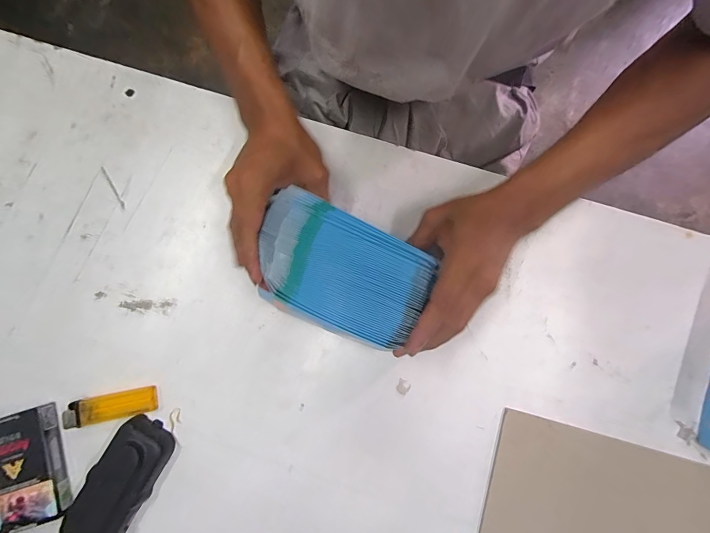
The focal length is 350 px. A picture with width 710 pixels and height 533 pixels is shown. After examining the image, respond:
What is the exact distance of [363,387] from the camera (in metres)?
0.33

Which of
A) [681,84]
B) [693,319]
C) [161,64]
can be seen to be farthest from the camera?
[161,64]

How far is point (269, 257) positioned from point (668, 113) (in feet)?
1.18

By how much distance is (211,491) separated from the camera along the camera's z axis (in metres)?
0.32

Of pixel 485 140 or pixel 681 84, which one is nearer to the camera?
pixel 681 84

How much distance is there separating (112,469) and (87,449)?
0.127 feet

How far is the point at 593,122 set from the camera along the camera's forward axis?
31.5cm

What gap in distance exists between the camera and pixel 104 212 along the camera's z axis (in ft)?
1.16

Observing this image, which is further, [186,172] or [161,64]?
[161,64]

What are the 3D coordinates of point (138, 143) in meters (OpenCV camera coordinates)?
(-0.225, -0.127, 0.365)

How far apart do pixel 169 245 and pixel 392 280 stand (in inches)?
8.95

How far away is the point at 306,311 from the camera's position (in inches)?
11.32

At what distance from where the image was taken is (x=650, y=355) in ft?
1.09

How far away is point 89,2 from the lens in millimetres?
1141

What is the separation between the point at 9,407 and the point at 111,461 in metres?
0.11

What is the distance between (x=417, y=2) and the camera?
0.24 meters

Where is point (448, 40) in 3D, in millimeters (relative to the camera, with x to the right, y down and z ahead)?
(68, -165, 255)

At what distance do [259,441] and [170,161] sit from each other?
0.29m

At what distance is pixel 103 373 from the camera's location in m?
0.33

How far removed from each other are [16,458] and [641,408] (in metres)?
0.56

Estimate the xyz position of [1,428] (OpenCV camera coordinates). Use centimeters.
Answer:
(-31.4, 14.4, 31.4)

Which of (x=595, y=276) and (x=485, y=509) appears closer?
(x=485, y=509)

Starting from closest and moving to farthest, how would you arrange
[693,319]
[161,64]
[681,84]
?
[681,84] < [693,319] < [161,64]
